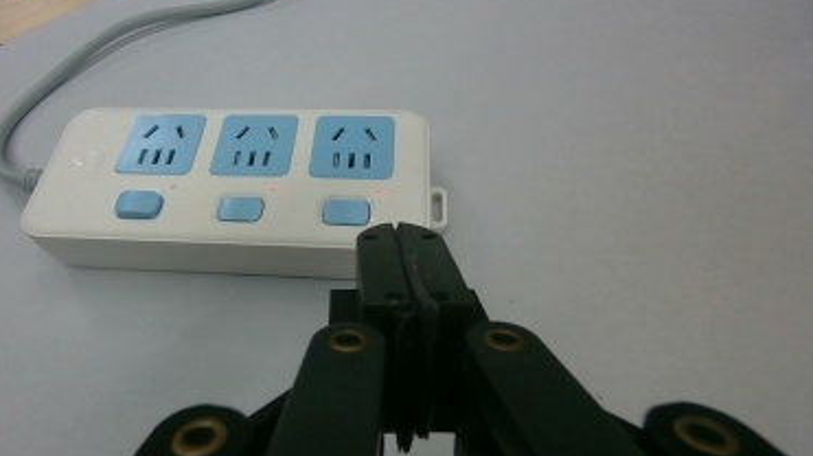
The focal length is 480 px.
Which side should I shove the power strip at (200, 191) from, right or left, so it slides out of the frame across the closer side edge? right
To tow the blue switch at (345, 213) over to the power strip at (200, 191), which way should the robot drag it, right or left? left
